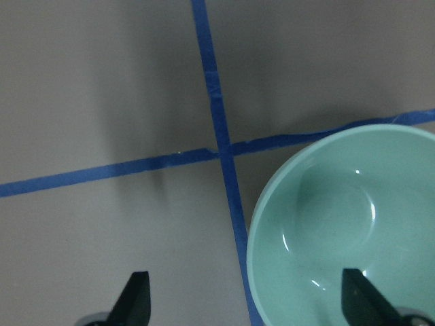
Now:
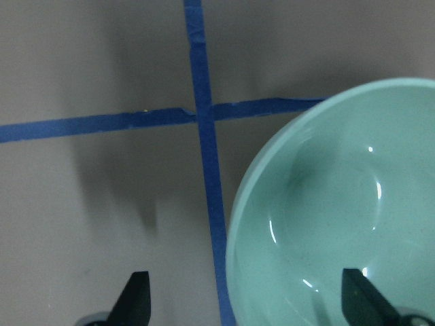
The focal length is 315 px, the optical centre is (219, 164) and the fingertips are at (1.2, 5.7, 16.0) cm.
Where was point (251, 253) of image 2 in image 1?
[267, 261]
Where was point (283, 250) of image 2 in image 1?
[296, 257]
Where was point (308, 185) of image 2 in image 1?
[313, 202]
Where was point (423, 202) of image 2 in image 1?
[410, 214]
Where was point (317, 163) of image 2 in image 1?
[320, 184]
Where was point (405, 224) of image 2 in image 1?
[397, 232]
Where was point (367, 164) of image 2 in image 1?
[361, 185]
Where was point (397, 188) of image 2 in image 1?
[387, 203]
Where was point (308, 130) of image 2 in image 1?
[309, 160]
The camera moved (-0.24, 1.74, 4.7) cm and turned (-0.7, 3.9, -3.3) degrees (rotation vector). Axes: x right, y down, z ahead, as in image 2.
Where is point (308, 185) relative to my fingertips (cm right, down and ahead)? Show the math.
Same point in image 1: (313, 202)
Lens distortion: small
Corrected for the turn = (313, 202) rotated by (0.7, -3.9, 3.3) degrees = (288, 202)
Shift in x = 288 - 308 = -20 px
Pixels from centre = 288 - 219 = 69 px
Depth = (focal length * move right - pixels from centre * move ahead) / shift = (315 * (-0.24) - 69 * 4.7) / (-20) = (-75.6 - 324.3) / (-20) = -399.9 / (-20) = 20.0 cm
Right of the camera = (x - centre x) * depth / focal length = (308 - 219) * 20.0 / 315 = 5.7 cm
Down from the camera = (y - centre y) * depth / focal length = (185 - 164) * 20.0 / 315 = 1.3 cm
From the fingertips = (right, down, depth) - fingertips = (5.7, 1.3, 20.0) - (1.2, 5.7, 16.0) = (4.5, -4.4, 4.0) cm
Would the fingertips close on that exact spot? no
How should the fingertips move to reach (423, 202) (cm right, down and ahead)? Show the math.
Same point in image 1: (410, 214)
Lens distortion: small
Corrected for the turn = (410, 214) rotated by (0.7, -3.9, 3.3) degrees = (379, 218)
Shift in x = 379 - 423 = -44 px
Pixels from centre = 379 - 219 = 160 px
Depth = (focal length * move right - pixels from centre * move ahead) / shift = (315 * (-0.24) - 160 * 4.7) / (-44) = (-75.6 - 752) / (-44) = -827.6 / (-44) = 18.8 cm
Right of the camera = (x - centre x) * depth / focal length = (423 - 219) * 18.8 / 315 = 12.2 cm
Down from the camera = (y - centre y) * depth / focal length = (202 - 164) * 18.8 / 315 = 2.3 cm
From the fingertips = (right, down, depth) - fingertips = (12.2, 2.3, 18.8) - (1.2, 5.7, 16.0) = (11.0, -3.4, 2.8) cm
Would the fingertips close on that exact spot? no
